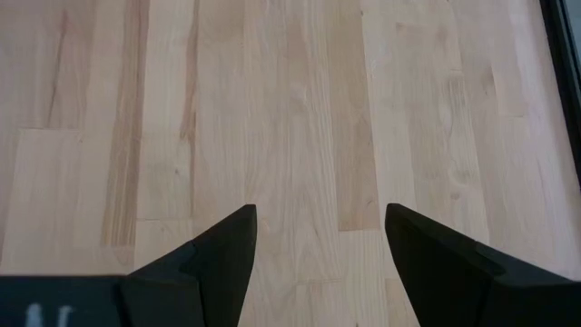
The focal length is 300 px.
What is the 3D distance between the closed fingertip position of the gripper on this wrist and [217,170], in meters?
0.188

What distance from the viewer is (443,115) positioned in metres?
0.353

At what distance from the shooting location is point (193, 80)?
0.950ft

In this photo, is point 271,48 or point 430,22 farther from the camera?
point 430,22

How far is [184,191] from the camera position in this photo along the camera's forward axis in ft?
0.880

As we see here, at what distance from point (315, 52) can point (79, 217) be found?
0.277m

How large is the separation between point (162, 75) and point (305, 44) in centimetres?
15.4

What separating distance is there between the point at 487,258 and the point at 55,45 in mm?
352

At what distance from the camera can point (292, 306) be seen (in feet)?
0.886

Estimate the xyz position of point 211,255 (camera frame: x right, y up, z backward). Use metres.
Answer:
(-0.018, -0.020, -0.067)

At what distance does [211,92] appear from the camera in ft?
0.956

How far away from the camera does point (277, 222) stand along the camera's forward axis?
28.2cm

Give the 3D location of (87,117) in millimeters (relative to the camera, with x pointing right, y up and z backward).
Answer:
(-182, 43, -261)

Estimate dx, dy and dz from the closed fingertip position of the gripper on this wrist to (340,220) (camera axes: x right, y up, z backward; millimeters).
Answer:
(38, -36, -188)

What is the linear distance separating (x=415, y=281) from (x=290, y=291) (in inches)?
8.13

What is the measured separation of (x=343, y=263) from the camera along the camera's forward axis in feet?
0.948

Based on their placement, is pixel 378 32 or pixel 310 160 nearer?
pixel 310 160

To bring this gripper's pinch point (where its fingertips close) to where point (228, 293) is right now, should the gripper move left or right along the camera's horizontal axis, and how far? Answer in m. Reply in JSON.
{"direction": "left", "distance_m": 0.027}

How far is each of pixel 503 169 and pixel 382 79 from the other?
186mm

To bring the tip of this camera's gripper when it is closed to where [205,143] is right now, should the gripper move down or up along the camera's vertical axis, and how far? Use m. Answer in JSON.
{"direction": "up", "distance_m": 0.040}

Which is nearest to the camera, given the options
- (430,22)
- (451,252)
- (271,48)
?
(451,252)

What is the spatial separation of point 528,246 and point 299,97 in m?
0.320

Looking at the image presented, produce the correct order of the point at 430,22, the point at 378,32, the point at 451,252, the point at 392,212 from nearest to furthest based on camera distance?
the point at 451,252 < the point at 392,212 < the point at 378,32 < the point at 430,22

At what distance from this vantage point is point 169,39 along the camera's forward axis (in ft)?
0.957

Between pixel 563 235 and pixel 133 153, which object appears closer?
pixel 133 153

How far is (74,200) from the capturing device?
0.247 meters

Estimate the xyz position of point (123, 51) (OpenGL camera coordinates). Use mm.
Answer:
(-161, 109, -279)
